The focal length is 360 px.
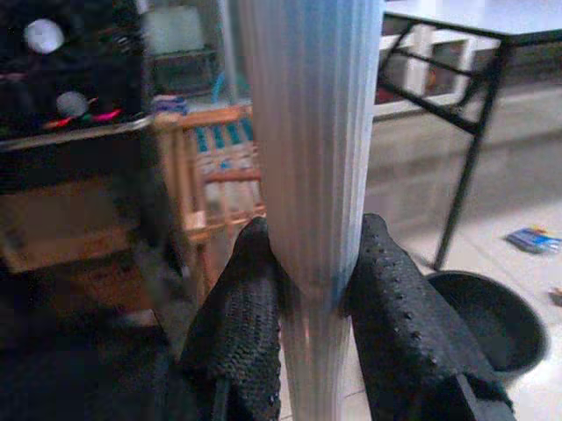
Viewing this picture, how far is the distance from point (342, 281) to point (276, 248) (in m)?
0.017

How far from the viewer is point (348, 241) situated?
7.2cm

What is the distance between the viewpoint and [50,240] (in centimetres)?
60.5

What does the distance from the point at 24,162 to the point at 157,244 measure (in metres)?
0.204

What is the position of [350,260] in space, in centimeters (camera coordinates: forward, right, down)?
(7.6, 1.5, 1.1)

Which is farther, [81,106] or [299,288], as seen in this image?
[81,106]

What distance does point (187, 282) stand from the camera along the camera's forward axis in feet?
2.045

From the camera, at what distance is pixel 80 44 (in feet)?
2.093

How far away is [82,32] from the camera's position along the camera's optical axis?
62.8 centimetres

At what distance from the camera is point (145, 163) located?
1.583 ft

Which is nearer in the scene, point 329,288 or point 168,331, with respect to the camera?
point 329,288

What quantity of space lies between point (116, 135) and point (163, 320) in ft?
1.201

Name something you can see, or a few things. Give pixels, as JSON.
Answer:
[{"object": "pale broom stick", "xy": [307, 132]}]

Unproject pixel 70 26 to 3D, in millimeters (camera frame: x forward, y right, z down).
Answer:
(618, -364, -317)

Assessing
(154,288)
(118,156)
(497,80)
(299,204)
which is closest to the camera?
(299,204)

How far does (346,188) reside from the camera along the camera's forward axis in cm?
6.4

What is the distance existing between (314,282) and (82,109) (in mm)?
725

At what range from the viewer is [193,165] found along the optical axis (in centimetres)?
83.3
